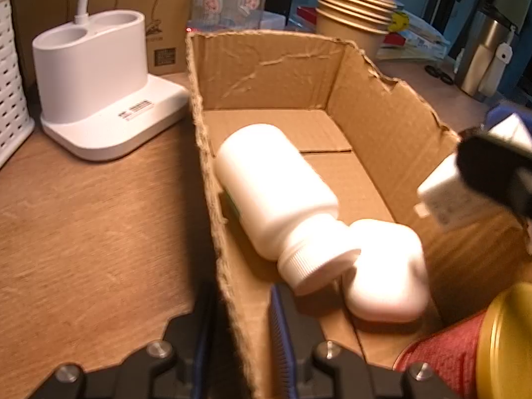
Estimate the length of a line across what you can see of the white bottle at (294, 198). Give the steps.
Actual size ~ 3.9 cm
Edge pixels: (245, 231), (322, 180)
Size in pixels = sqrt((322 - 245)**2 + (231 - 180)**2) = 92 px
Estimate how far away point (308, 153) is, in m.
0.202
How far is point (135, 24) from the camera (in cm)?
17.7
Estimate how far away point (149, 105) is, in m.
0.203
